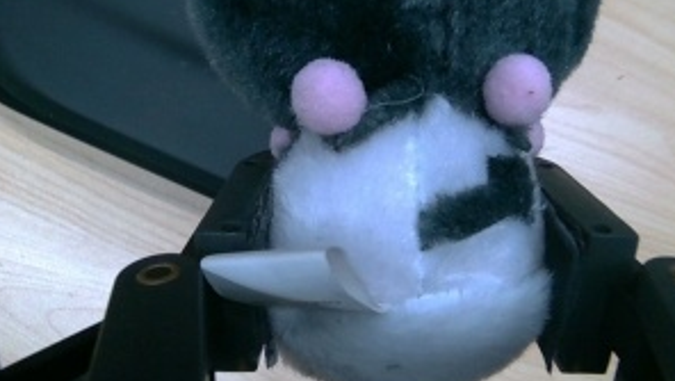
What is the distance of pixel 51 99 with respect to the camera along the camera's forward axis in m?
0.267

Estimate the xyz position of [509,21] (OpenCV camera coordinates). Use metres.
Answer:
(0.025, -0.025, 0.071)

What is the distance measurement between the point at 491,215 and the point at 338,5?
3.8cm

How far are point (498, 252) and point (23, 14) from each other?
11.47 inches

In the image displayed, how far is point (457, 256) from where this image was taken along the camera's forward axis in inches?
2.87

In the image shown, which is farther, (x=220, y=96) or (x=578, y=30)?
(x=220, y=96)

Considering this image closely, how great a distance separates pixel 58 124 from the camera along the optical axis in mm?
261

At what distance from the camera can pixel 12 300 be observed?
0.265 m

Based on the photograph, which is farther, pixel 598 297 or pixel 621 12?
pixel 621 12

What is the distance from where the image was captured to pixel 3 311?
0.265 meters

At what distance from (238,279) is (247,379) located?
21.9 centimetres

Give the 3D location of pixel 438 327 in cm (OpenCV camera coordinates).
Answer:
(1.5, 2.0, 7.2)

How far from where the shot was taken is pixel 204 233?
0.078 metres

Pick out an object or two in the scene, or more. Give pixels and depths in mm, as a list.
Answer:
- grey-and-white plush keychain toy [400, 126]: 73 mm

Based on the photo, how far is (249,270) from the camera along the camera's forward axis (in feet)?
0.240

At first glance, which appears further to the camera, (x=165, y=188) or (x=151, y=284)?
(x=165, y=188)

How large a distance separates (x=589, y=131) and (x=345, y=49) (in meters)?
0.262

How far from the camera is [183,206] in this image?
0.272 metres
